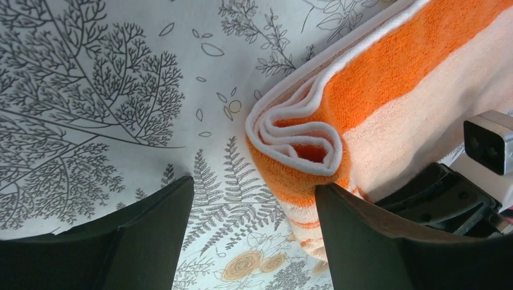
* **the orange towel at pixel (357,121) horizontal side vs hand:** right
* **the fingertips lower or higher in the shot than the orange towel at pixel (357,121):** lower
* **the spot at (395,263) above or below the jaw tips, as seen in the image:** below
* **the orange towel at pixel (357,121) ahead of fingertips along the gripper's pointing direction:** 4 centimetres
